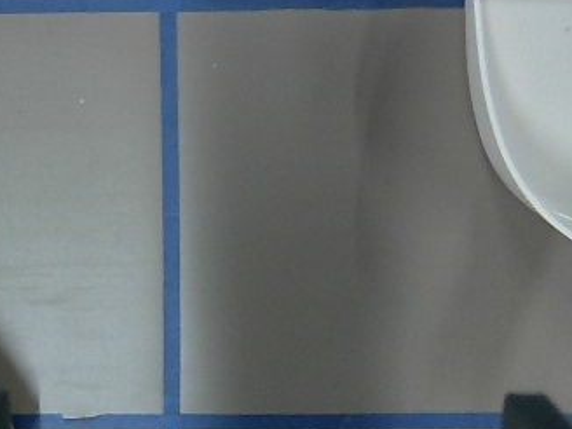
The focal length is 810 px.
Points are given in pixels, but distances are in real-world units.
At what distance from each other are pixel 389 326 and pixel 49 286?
0.637 ft

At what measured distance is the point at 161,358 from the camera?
17.98 inches

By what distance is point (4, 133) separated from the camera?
0.435 metres

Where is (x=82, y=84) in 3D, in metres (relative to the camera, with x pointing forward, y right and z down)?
(0.436, -0.112, -0.072)

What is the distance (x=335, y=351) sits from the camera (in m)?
0.466

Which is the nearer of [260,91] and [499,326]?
[260,91]

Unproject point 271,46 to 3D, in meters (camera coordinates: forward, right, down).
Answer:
(0.443, -0.008, -0.092)

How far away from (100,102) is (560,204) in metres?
0.263

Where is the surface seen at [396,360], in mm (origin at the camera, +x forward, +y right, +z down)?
(470, 62, 83)

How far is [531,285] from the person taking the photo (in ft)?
1.555

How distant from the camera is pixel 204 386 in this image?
1.511ft

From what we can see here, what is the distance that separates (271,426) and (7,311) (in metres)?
0.164

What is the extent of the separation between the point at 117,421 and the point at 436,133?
0.796ft

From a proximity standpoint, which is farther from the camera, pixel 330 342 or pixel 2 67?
pixel 330 342

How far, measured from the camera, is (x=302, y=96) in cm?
44.8

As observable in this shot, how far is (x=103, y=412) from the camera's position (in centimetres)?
45.6

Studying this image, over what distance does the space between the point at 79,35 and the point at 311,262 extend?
0.181m

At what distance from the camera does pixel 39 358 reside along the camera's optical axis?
450 mm

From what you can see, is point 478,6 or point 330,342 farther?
point 330,342

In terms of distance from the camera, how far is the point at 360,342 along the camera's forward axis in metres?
0.467

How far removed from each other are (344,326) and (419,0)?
0.607 feet
